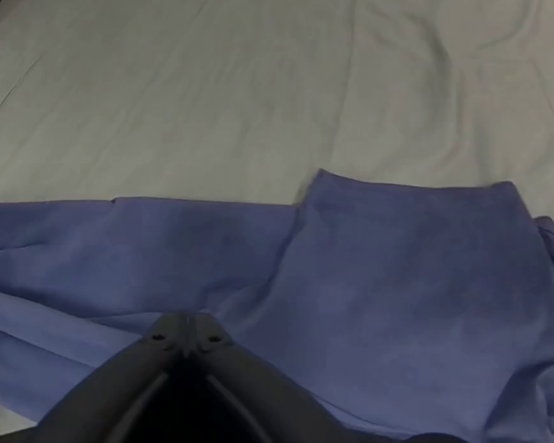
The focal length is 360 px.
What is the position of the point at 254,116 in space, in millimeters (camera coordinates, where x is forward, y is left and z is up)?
(332, 19, 98)

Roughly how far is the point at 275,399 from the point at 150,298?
0.187 metres

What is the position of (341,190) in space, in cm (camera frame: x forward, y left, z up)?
(27.4, -4.9, 2.2)

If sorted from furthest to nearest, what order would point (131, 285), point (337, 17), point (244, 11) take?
1. point (244, 11)
2. point (337, 17)
3. point (131, 285)

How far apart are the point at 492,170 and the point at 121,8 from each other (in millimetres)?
604

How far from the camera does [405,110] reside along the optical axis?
0.312m

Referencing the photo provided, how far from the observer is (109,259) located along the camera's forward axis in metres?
0.256

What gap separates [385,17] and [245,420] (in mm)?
449

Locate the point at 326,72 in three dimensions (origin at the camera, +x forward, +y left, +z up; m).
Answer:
(0.350, -0.055, 0.147)

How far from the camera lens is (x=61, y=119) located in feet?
1.233

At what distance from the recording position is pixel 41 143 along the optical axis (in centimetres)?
35.7

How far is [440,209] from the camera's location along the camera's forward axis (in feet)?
0.837

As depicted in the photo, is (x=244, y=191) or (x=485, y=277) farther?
(x=244, y=191)

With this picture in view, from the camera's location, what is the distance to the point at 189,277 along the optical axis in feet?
0.801

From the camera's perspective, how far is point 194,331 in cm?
9.6

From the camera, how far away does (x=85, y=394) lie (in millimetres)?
64

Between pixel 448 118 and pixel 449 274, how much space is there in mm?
149

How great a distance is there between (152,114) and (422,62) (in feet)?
0.954

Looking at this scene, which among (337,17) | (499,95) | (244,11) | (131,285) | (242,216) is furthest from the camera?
(244,11)

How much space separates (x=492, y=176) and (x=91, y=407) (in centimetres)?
30.5

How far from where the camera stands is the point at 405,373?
0.194 metres

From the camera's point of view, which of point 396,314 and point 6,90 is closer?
point 396,314

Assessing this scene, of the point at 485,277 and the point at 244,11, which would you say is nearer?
the point at 485,277
